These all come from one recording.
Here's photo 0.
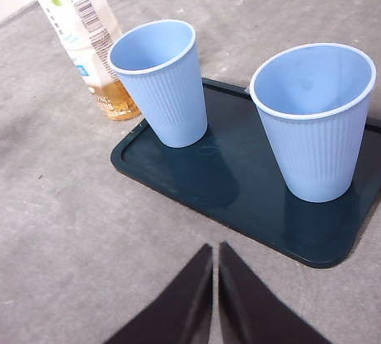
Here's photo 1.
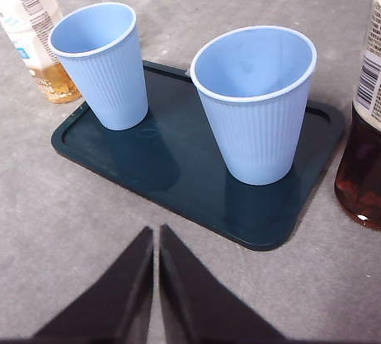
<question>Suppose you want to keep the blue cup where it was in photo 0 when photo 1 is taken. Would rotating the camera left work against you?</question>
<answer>no</answer>
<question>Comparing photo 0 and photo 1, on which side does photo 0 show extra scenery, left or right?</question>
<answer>left</answer>
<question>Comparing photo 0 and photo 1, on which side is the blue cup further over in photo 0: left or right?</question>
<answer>right</answer>
